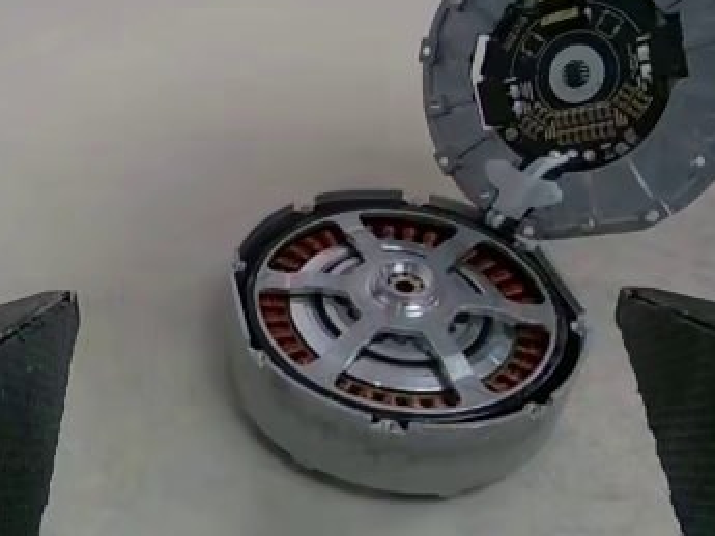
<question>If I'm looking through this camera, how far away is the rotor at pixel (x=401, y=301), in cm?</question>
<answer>19.9 centimeters.</answer>
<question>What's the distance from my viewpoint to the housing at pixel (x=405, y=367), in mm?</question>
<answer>188 millimeters.</answer>
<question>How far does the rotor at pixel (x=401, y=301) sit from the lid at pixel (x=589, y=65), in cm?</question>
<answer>7.2 centimeters.</answer>
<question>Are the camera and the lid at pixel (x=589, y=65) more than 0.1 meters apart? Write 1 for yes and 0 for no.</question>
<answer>1</answer>
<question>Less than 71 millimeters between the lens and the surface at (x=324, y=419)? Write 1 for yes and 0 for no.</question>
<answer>0</answer>
